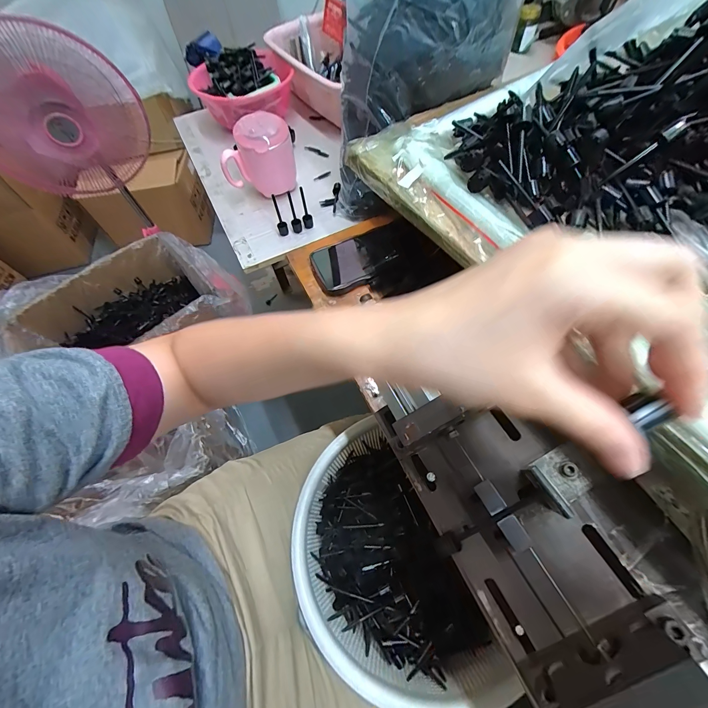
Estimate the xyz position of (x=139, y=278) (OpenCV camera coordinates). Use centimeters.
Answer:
(-63.9, -22.4, 95.3)

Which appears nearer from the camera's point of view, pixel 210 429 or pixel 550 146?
pixel 550 146

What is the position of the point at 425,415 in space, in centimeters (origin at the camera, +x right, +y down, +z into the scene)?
(5.4, 4.6, 23.9)

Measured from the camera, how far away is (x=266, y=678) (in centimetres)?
34.1

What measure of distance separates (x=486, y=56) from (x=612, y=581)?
19.85 inches

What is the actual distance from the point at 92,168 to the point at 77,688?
3.344 ft

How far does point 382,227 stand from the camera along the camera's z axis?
0.461 m

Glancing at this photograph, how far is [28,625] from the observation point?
0.156 m

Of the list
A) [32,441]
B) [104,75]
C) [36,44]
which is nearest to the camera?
[32,441]

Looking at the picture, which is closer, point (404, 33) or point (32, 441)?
point (32, 441)

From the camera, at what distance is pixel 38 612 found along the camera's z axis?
159mm

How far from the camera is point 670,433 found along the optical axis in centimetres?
18.1

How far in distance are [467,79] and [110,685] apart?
58.6cm

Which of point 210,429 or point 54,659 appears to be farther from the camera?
point 210,429

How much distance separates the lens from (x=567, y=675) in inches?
7.64

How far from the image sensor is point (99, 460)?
19.5cm

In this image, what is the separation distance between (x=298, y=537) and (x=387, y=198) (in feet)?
1.459

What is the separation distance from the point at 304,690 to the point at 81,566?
32.3 cm

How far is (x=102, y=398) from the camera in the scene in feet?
0.616

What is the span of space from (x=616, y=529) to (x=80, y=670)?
347mm

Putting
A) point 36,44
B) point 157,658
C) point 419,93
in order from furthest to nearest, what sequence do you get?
1. point 36,44
2. point 419,93
3. point 157,658

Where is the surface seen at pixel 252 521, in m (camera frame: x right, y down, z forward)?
(-0.129, 0.212, 0.404)

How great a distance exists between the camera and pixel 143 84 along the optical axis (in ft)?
3.708
